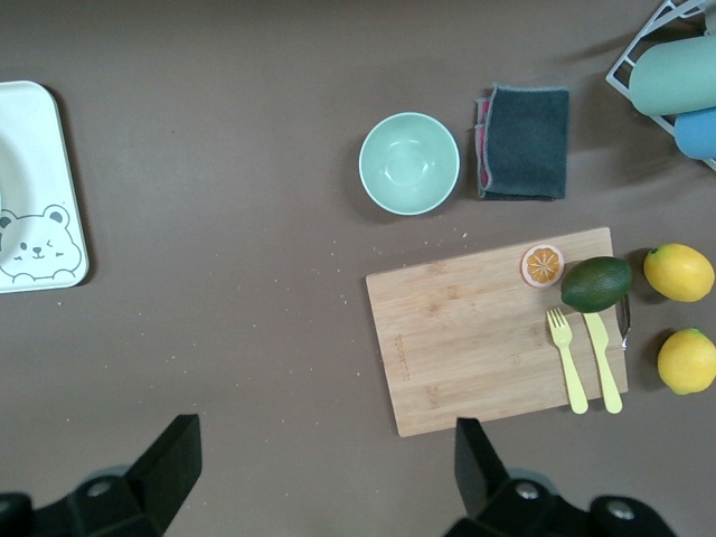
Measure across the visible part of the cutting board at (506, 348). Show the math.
Real size ≈ 23.7 cm
Edge pixels: (486, 251), (520, 413)
Size in the image = sqrt((520 - 486)^2 + (413 - 251)^2) = 166 px
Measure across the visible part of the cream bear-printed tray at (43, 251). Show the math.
Real size ≈ 26.4 cm
Edge pixels: (44, 88), (44, 288)
Size in the image = 288 - 88 = 200 px
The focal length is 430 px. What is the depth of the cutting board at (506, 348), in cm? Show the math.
Distance = focal length * real size / size in the image = 430 * 23.7 / 166 = 61.4 cm
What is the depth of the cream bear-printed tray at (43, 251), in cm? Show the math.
Distance = focal length * real size / size in the image = 430 * 26.4 / 200 = 56.8 cm
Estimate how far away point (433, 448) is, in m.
0.631
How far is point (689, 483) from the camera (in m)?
0.634
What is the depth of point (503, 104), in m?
0.541
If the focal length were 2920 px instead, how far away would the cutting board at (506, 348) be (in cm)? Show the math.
Distance = focal length * real size / size in the image = 2920 * 23.7 / 166 = 416.9 cm
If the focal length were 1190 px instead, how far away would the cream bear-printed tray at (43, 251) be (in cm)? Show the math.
Distance = focal length * real size / size in the image = 1190 * 26.4 / 200 = 157.1 cm
